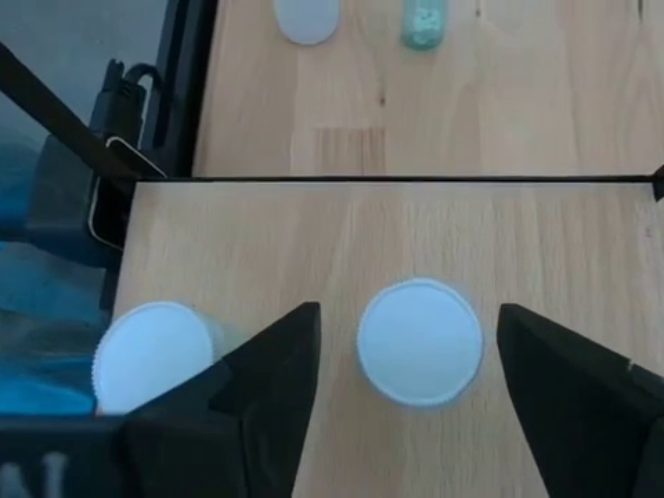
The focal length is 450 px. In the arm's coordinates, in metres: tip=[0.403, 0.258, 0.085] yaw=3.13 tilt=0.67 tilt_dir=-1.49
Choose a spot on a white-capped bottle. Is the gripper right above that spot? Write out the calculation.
White-capped bottle: at (419, 340)
Spot straight below the gripper: (409, 323)
Offset right in the image: about 0.002 m
Offset up in the image: about -0.006 m
Image right, in the arm's axes = (cos(yaw), sin(yaw)) = (cos(3.13), sin(3.13)) = (-1.000, 0.012)
Image up, in the arm's axes = (-sin(yaw), cos(yaw)) = (-0.012, -1.000)
Move = offset right * image right + offset up * image up = 0.002 * (-1.000, 0.012) + (-0.006) * (-0.012, -1.000) = (-0.002, 0.006) m
Target = tip + move = (0.403, 0.258) + (-0.002, 0.006) = (0.401, 0.264) m
Length of the move = sqrt((-0.002)^2 + 0.006^2) = 0.006 m
Lined up (within 0.02 m)? 0.006 < 0.02, so yes
